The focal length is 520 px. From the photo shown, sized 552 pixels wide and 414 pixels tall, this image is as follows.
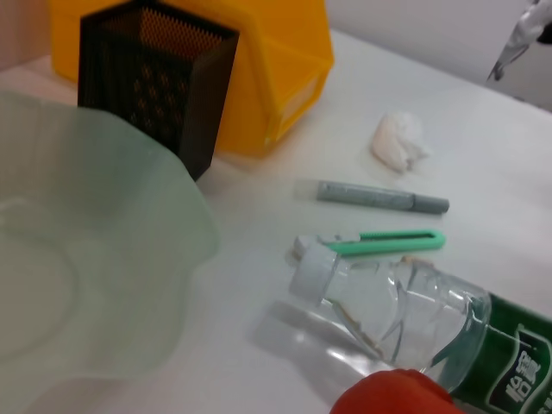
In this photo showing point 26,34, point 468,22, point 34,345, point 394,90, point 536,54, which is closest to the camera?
point 34,345

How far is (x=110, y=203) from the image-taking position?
31.4 cm

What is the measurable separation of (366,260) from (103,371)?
0.623ft

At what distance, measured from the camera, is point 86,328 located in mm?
265

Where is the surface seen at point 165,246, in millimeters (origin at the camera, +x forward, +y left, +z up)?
(288, 57, -20)

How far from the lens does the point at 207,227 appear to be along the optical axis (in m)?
0.276

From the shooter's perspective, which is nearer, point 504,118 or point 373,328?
point 373,328

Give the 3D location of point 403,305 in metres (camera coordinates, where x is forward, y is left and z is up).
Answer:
(0.265, -0.067, -0.048)

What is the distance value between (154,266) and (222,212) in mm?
84

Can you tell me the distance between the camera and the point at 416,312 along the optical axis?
26.3 cm

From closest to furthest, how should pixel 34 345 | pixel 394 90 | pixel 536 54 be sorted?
pixel 34 345 < pixel 394 90 < pixel 536 54

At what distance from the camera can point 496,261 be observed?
0.401 metres

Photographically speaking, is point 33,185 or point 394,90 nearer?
point 33,185

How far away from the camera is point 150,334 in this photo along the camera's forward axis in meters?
0.265

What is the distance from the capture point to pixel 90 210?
315 mm

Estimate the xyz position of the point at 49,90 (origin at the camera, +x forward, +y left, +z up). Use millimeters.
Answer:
(435, 181, 98)

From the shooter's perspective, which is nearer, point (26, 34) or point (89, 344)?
point (89, 344)

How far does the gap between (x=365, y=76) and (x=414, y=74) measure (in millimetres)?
89

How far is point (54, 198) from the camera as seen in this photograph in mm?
320

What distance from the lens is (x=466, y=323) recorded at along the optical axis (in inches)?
10.03

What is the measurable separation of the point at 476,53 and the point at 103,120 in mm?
600

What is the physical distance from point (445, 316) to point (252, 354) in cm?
10.0

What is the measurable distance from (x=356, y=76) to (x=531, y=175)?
227mm
